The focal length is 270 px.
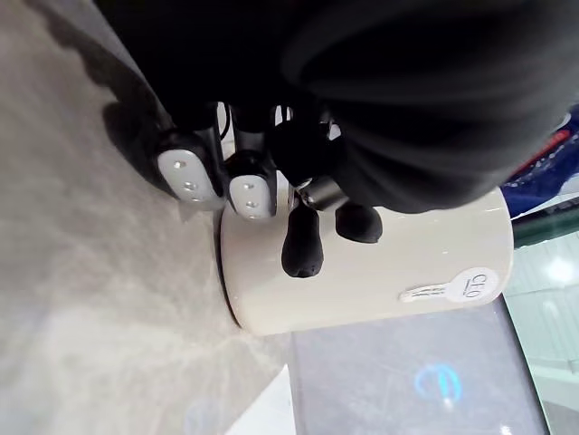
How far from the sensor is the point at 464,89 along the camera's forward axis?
0.154ft

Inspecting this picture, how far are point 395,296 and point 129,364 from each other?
0.12 meters

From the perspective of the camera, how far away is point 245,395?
0.15 metres

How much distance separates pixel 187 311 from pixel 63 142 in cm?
6.8

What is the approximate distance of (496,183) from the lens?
70 mm

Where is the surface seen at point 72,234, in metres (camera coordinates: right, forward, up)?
(-0.049, 0.061, -0.001)

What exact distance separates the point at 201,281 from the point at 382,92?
10.3 cm

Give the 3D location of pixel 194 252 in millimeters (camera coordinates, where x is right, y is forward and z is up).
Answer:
(-45, 120, -10)

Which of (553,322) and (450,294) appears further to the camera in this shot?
(553,322)

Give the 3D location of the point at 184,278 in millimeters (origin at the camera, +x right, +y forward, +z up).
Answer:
(-44, 107, -19)

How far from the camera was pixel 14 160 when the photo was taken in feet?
0.17

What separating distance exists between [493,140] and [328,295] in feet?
0.34

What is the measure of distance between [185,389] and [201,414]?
1.6 cm

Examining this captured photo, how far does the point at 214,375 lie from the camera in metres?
0.12

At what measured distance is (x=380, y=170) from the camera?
7.3 centimetres

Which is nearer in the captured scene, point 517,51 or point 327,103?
point 517,51

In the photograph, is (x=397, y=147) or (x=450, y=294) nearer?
(x=397, y=147)

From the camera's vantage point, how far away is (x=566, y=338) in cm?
37.2

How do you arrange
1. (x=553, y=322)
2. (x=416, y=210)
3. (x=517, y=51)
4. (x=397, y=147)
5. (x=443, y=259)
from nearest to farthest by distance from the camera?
(x=517, y=51), (x=397, y=147), (x=416, y=210), (x=443, y=259), (x=553, y=322)

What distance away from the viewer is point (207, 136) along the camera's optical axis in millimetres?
87

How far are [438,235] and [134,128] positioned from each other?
0.13 meters

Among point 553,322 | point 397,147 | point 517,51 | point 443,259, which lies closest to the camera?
point 517,51

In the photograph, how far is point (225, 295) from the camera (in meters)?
0.15
